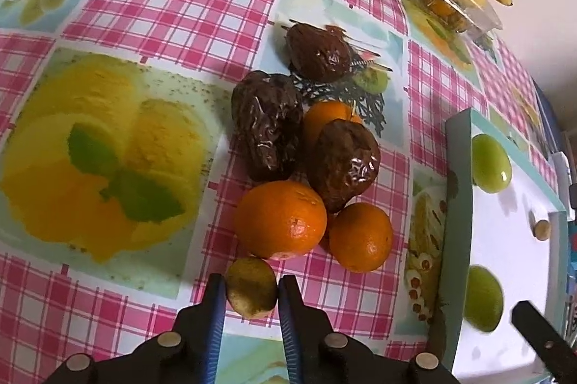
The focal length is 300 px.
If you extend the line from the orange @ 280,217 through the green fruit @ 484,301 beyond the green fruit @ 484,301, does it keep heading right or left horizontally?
right
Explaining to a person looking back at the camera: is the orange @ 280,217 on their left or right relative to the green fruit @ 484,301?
right
